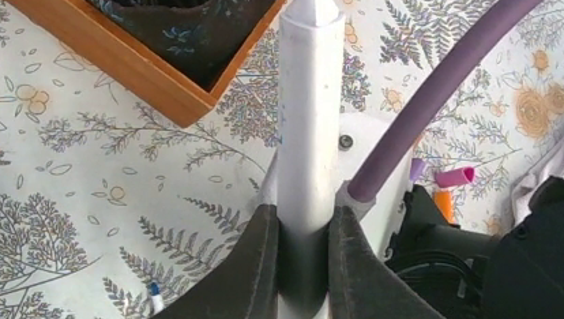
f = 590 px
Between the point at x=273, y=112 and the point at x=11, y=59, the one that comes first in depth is the point at x=11, y=59.
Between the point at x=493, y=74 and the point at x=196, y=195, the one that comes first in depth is the point at x=196, y=195.
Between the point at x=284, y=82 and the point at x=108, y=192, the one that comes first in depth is the point at x=284, y=82.
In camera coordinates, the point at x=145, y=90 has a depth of 334 mm.
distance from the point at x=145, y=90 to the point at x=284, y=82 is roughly 236 mm
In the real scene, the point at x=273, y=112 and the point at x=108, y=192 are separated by 117 mm, point to point.
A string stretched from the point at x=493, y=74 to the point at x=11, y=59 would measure 367 mm.
